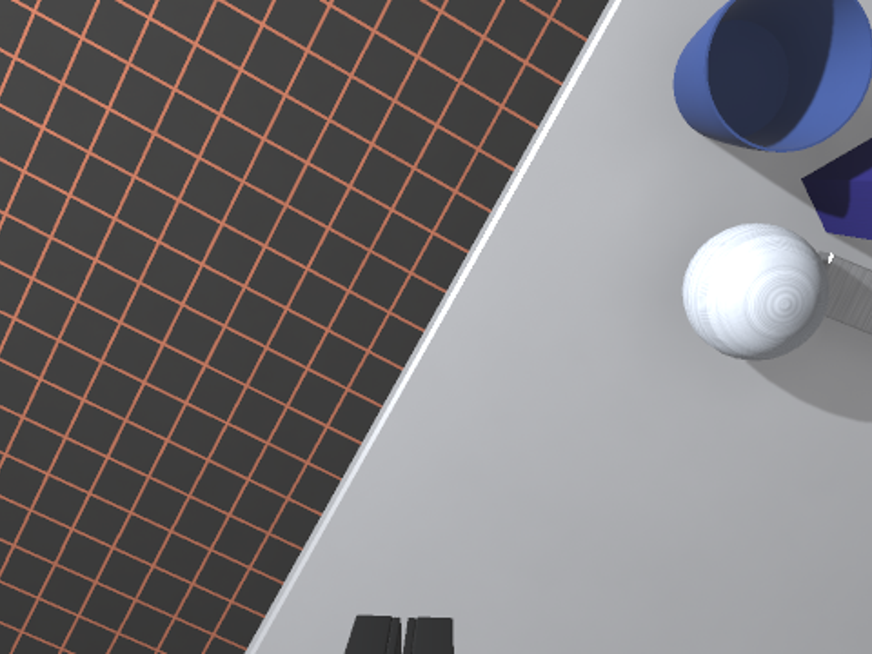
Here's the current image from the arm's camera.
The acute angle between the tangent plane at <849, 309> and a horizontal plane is 0 deg.
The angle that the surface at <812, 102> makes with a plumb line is 7 deg.
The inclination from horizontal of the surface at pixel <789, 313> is 9 deg.
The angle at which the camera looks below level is 78 deg.
